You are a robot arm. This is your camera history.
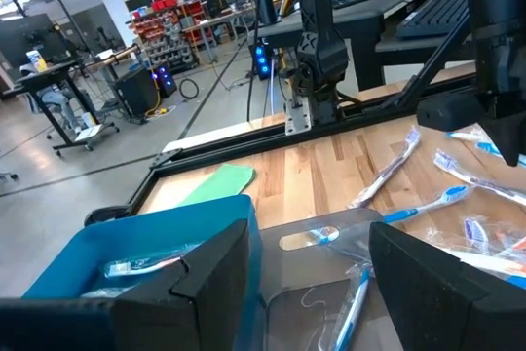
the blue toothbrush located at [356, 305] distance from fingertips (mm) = 205
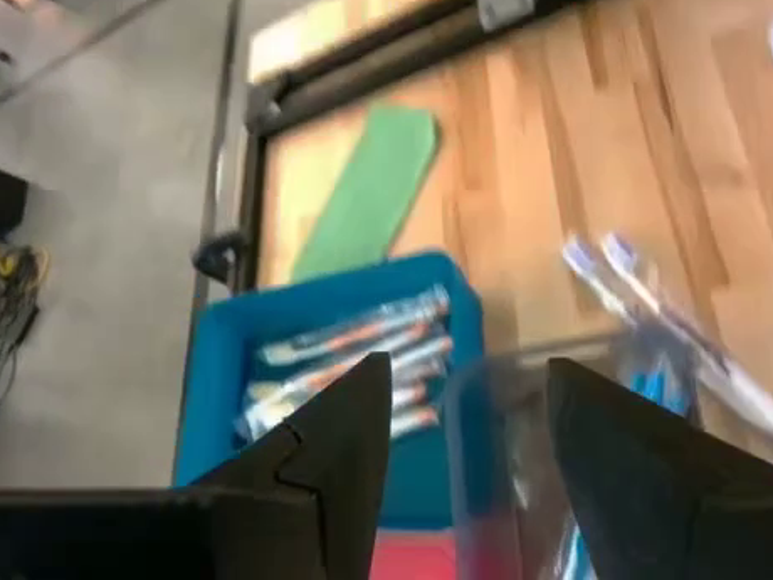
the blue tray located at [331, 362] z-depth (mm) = 461
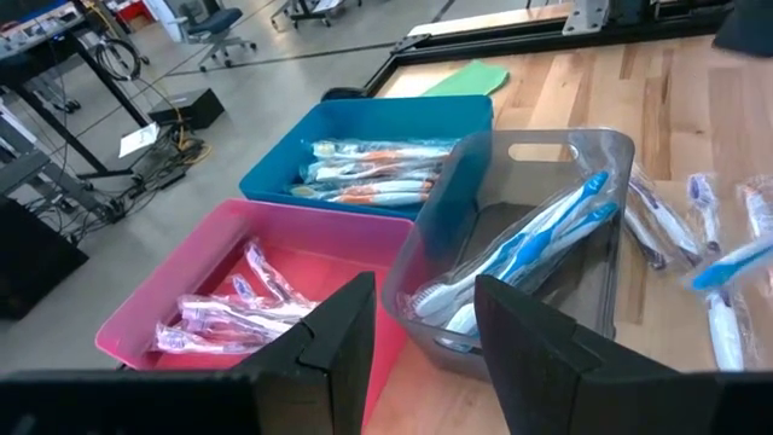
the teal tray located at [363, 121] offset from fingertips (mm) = 48 left, then 2 up, then 442 forward
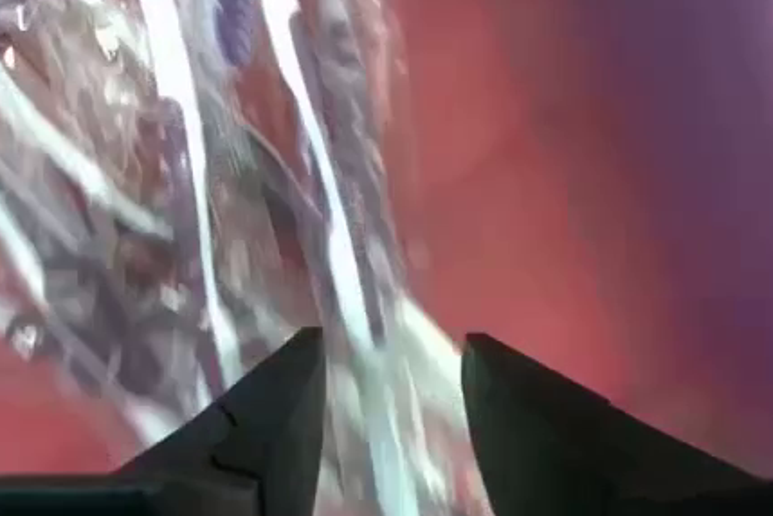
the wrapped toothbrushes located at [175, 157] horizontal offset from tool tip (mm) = 46 left
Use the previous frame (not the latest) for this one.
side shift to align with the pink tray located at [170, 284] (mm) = 233 left
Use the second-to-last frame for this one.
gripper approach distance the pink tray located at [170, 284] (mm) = 249
